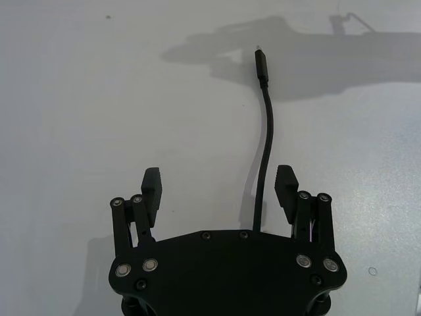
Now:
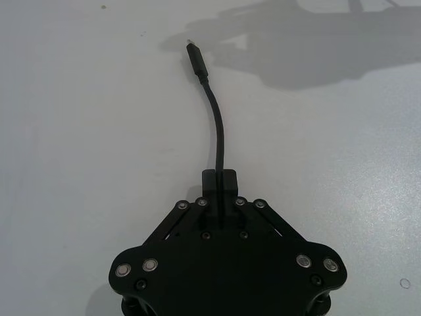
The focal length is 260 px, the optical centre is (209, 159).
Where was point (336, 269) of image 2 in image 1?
on the gripper
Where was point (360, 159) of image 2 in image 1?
[338, 164]
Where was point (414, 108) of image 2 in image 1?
[385, 121]
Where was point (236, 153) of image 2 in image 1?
[230, 155]
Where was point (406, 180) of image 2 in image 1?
[377, 183]
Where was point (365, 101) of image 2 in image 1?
[344, 113]
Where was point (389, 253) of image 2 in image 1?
[360, 246]
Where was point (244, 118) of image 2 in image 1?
[238, 125]
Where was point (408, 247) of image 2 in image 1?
[376, 241]
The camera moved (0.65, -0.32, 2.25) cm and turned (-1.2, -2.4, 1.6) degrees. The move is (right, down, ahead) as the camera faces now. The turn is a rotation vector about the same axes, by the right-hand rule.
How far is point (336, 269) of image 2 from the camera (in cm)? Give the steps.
Same point in image 1: it moves with the camera, so can't triangulate
Depth ≈ 10.2 cm
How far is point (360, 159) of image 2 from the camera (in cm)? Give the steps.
Same point in image 1: (338, 164)
Lens distortion: small
With the camera's turn undone = (338, 164) rotated by (1.2, 2.4, -1.6) degrees = (352, 155)
Parallax in x = 352 − 360 = -8 px, too small to triangulate
Depth ≈ 18.8 cm
